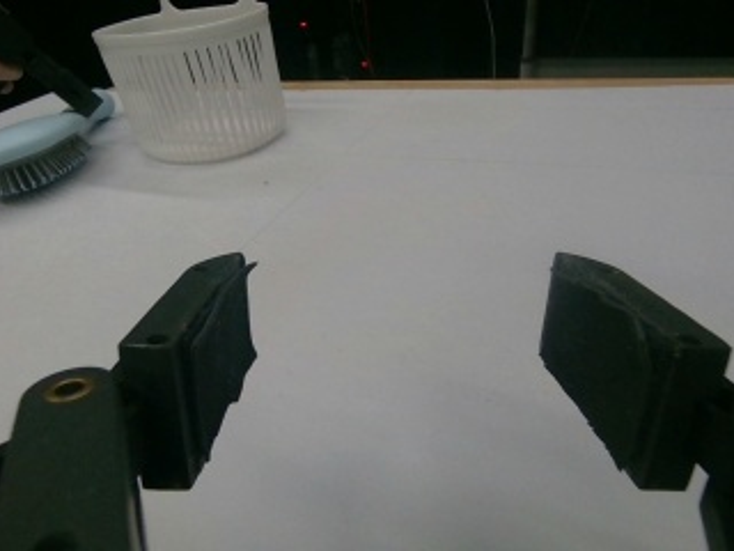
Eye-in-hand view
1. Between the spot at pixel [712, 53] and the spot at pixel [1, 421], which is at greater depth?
spot at pixel [712, 53]
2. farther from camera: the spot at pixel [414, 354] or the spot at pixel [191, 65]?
spot at pixel [191, 65]
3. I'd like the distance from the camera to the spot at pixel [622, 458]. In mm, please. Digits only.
77
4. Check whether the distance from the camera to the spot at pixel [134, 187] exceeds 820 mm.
no
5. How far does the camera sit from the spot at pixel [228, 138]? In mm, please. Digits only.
366
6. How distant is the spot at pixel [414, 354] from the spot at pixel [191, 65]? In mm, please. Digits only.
258
